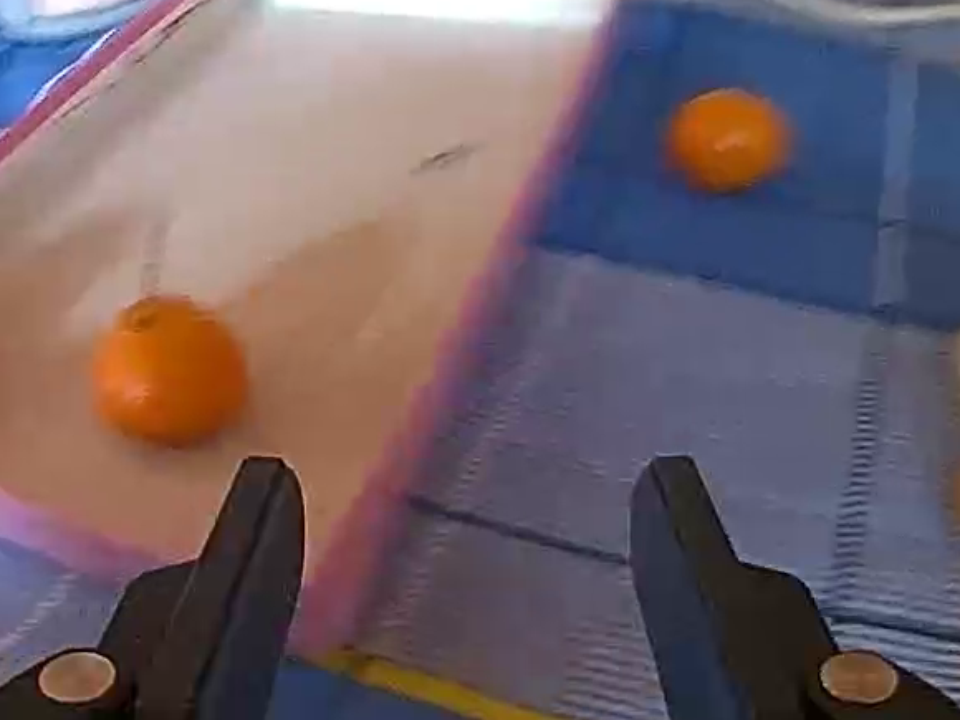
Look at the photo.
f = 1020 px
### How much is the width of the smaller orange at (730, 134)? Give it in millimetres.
42 millimetres

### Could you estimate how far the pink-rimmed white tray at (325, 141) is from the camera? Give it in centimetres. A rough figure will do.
37 centimetres

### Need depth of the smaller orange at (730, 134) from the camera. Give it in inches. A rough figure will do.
13 inches

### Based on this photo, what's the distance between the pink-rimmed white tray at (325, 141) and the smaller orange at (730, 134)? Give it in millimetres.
143 millimetres

